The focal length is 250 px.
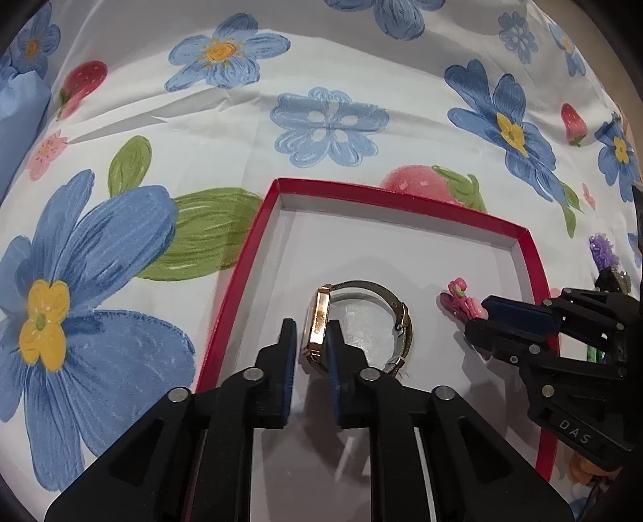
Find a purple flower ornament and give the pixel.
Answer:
(601, 249)

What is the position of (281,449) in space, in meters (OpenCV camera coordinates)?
(-0.015, 0.094, 0.100)

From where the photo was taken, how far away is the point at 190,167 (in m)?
0.171

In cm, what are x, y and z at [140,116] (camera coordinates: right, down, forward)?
(-17.8, -15.6, 18.0)

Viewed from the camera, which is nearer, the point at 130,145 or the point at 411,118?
the point at 130,145

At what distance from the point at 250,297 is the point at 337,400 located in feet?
0.270

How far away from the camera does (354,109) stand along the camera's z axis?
0.674ft

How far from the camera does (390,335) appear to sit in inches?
5.19

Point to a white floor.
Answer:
[564,262]

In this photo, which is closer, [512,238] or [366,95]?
[512,238]

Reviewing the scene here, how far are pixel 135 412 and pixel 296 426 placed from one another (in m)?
0.089

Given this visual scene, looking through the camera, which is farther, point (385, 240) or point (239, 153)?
point (239, 153)

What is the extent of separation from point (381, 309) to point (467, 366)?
0.225 ft

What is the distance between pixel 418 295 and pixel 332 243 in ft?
0.212

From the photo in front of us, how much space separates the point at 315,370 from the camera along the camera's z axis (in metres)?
0.122

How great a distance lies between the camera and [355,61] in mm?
217

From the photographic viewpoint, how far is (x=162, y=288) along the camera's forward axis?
0.127 m

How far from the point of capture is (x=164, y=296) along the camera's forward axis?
0.125 meters

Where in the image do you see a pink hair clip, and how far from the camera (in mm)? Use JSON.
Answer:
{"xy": [458, 299], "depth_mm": 131}

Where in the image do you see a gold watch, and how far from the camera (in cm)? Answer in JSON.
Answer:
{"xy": [320, 321], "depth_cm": 11.7}

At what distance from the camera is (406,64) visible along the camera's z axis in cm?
22.7
